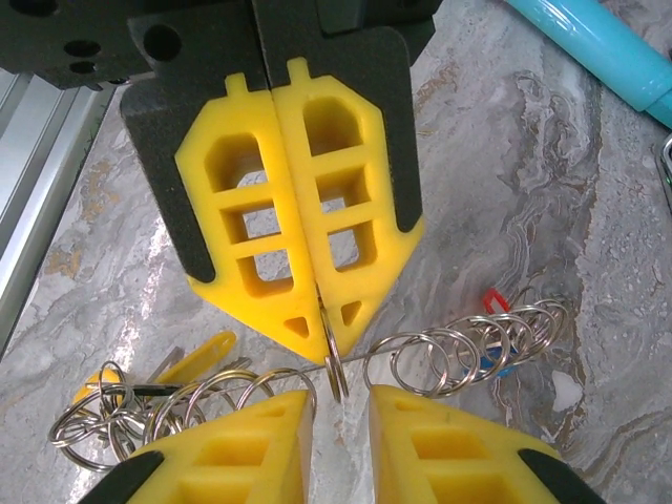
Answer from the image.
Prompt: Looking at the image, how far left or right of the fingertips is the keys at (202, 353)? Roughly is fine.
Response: 3 inches left

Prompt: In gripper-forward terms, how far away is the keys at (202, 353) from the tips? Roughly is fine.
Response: Approx. 4 inches

